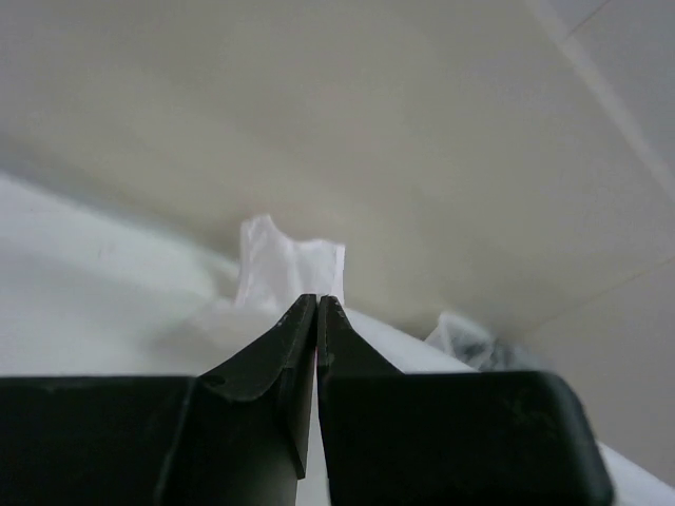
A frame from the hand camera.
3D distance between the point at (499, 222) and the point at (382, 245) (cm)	20
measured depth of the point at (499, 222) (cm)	67
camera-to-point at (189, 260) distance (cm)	62
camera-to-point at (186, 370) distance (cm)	52
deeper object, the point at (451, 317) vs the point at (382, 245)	point at (451, 317)
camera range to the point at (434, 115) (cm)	52
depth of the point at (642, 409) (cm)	72
